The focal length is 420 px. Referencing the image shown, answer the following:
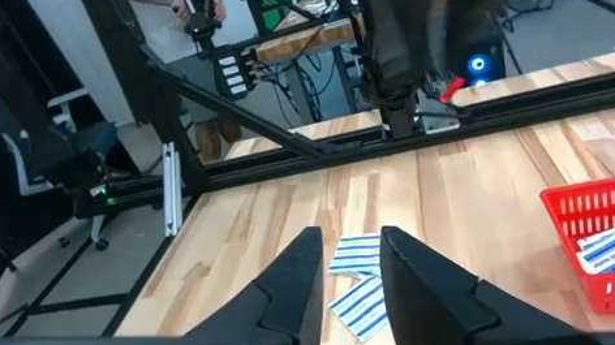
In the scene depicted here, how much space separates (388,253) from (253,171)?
25.62 inches

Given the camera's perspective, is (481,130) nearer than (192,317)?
No

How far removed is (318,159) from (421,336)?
0.61m

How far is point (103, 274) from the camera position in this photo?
2.35m

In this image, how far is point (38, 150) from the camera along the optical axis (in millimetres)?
713

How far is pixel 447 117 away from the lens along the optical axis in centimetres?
63.5

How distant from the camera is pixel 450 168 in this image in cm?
57.6

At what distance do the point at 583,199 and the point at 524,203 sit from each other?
0.09m

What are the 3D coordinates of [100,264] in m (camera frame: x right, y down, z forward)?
(-1.176, 0.527, 2.435)

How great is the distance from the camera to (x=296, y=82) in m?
1.86

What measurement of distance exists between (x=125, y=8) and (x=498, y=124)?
57.2 centimetres

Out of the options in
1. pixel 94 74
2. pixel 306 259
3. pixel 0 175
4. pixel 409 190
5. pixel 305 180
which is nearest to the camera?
pixel 306 259

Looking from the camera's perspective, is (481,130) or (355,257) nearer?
(355,257)

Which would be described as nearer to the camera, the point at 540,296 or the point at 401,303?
the point at 401,303

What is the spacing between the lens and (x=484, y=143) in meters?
0.60

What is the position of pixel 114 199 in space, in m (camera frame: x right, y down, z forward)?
(-0.376, 0.053, 0.834)

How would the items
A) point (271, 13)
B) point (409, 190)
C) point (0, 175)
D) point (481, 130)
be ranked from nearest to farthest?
point (409, 190) → point (481, 130) → point (271, 13) → point (0, 175)

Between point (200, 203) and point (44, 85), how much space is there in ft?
9.86

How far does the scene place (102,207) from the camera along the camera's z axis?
32.69 inches

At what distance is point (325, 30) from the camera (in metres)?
1.73

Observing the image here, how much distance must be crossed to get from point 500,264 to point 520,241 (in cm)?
3.8

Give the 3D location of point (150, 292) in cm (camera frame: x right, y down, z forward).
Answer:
(-20.6, 15.8, 56.2)

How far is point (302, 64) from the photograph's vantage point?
1926 mm
